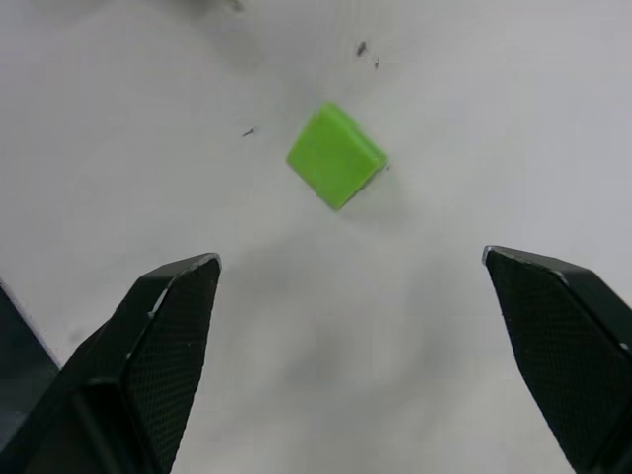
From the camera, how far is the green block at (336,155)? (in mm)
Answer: 143 millimetres
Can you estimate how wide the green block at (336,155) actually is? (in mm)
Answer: 32 millimetres
